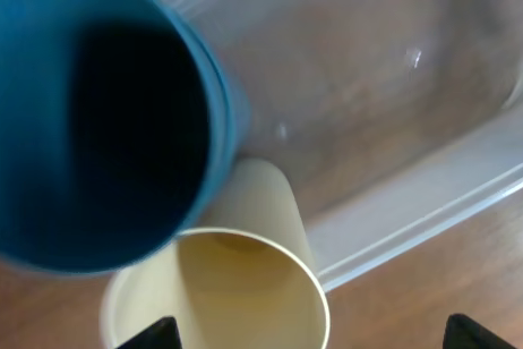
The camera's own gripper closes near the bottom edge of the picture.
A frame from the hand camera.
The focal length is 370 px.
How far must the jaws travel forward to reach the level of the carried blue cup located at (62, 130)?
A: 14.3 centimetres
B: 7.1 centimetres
B
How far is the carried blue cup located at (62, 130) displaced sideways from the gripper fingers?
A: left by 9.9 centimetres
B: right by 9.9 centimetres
A
